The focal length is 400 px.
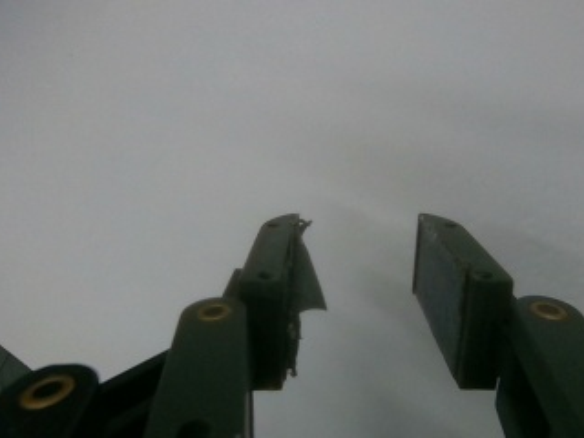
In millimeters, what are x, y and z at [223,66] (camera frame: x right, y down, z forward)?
(-32, -73, 193)

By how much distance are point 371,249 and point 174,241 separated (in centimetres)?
7.9

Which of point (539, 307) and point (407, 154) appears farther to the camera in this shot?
point (407, 154)

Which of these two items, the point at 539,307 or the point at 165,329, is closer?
the point at 539,307

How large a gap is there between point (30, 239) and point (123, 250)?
49mm

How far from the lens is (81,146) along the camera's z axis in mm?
196

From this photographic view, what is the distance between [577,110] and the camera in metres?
0.140

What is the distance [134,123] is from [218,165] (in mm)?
53

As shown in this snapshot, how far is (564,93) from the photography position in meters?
0.144

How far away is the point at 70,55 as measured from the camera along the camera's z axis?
0.223 meters

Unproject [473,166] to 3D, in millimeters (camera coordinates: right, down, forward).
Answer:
(68, -19, 143)

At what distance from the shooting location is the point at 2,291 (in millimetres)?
177

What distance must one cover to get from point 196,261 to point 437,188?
0.096 meters

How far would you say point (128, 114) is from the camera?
0.645ft

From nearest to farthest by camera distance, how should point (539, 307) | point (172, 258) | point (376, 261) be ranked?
point (539, 307)
point (376, 261)
point (172, 258)

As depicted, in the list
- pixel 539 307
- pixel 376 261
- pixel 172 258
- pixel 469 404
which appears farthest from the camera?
pixel 172 258

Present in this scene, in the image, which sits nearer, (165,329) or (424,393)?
(424,393)

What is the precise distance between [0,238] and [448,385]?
0.644 ft

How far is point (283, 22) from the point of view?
194 millimetres

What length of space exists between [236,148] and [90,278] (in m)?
0.080

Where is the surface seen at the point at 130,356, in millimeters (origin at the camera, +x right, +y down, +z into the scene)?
(-59, 51, 150)

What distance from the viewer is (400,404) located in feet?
0.398

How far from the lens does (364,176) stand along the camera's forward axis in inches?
6.03
